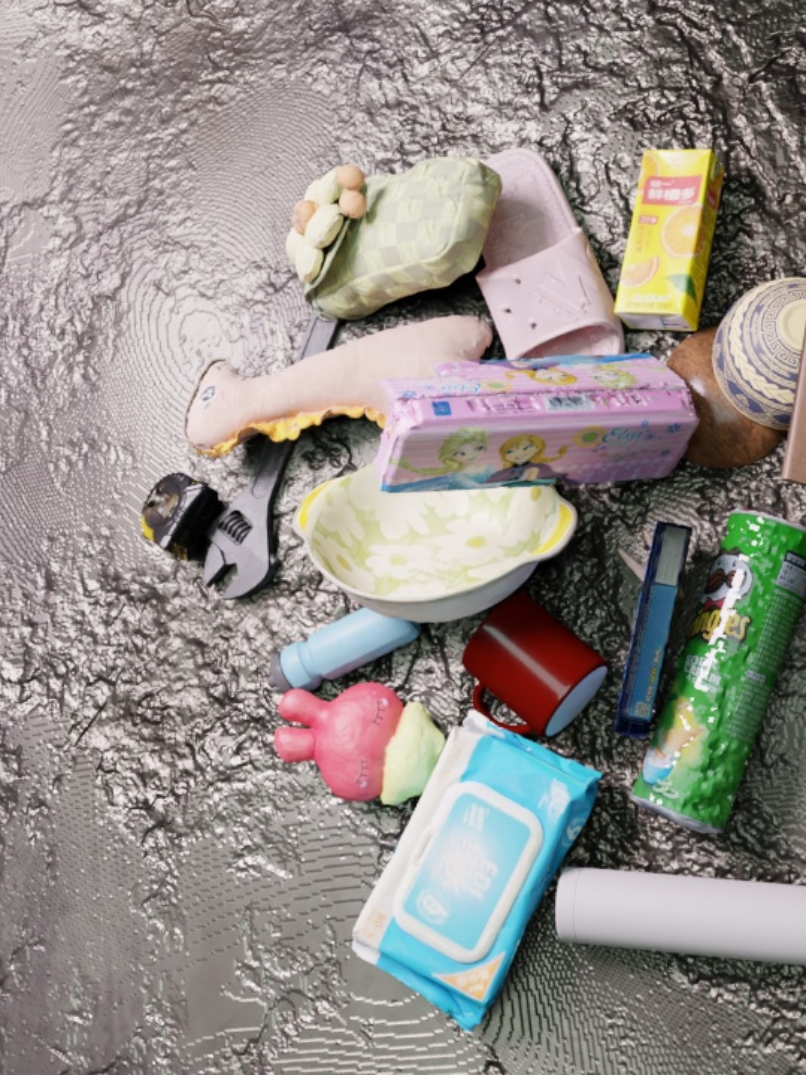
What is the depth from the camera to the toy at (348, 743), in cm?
105.0
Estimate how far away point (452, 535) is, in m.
1.000
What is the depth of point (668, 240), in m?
1.035
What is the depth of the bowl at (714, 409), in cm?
103.1
